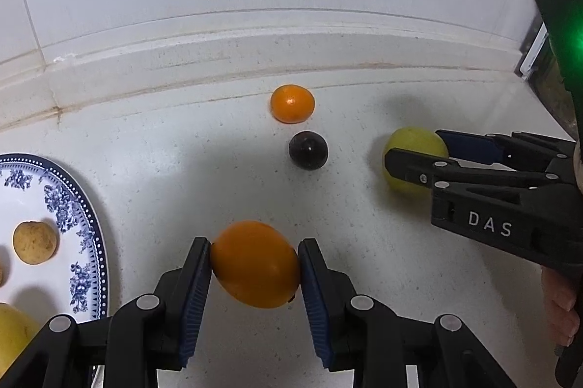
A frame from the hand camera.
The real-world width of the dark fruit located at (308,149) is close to 2.6 cm.
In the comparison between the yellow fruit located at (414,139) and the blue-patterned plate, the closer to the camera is the blue-patterned plate.
